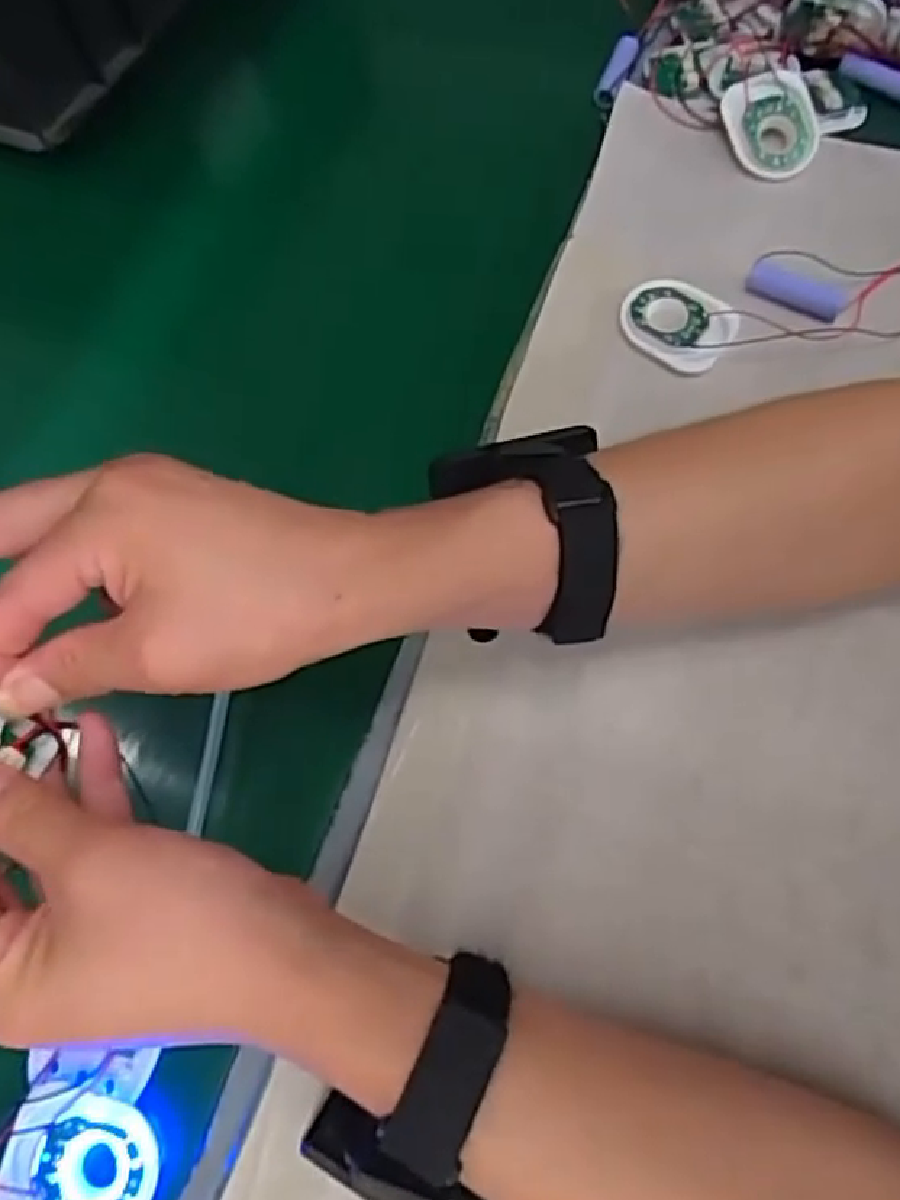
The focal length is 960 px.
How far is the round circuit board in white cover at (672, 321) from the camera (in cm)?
48.8
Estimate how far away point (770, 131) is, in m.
0.528
